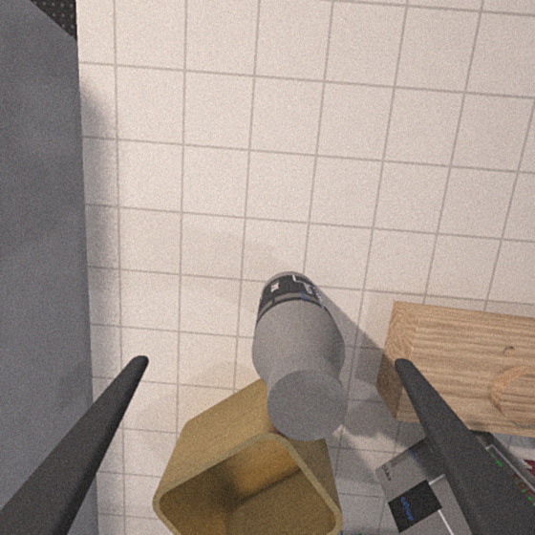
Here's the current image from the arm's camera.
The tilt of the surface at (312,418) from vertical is 90°.
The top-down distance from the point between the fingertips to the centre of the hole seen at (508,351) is 17 cm.
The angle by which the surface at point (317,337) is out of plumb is 23°.
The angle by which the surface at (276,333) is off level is 67°.
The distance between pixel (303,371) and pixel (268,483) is 23 cm.
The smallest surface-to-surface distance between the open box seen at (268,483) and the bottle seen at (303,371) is 5 cm.
